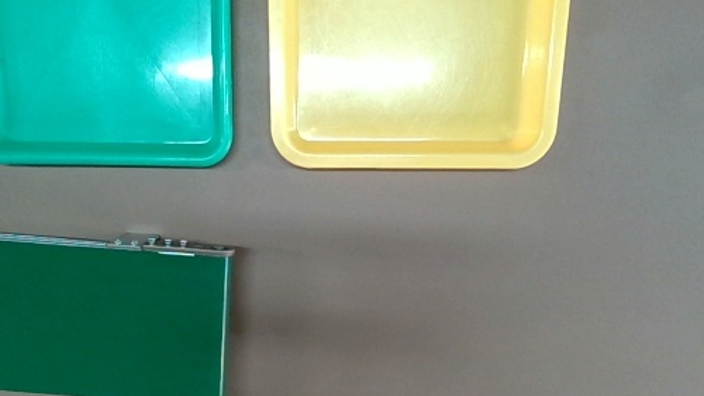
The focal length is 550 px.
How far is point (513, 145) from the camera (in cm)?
52.0
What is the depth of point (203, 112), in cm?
52.7
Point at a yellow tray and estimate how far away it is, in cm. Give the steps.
Pixel: (418, 42)
Endpoints: (271, 50), (563, 50)
Apparent size = 563 - 271 = 292 px
Actual size ≈ 26.5 cm
Depth = focal length × actual size / apparent size = 550 × 26.5 / 292 = 49.9 cm
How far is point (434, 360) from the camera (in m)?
0.58
